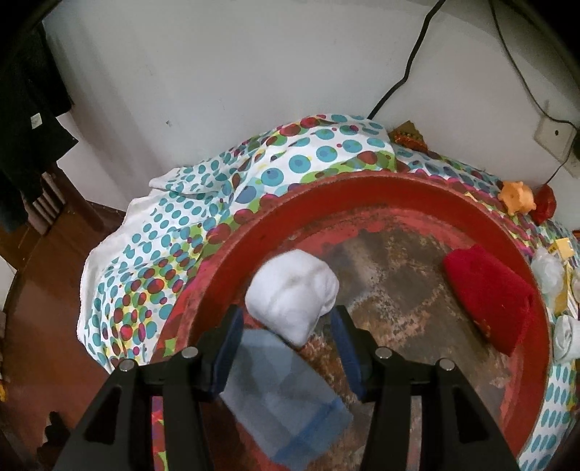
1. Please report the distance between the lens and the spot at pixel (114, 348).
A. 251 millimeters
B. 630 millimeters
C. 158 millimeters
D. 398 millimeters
A
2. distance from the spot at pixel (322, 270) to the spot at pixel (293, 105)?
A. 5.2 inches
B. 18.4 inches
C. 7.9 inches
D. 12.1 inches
D
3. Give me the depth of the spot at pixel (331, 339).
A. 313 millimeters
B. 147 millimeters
B
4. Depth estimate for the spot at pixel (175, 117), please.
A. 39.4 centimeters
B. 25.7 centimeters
A
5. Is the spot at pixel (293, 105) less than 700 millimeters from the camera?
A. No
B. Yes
B
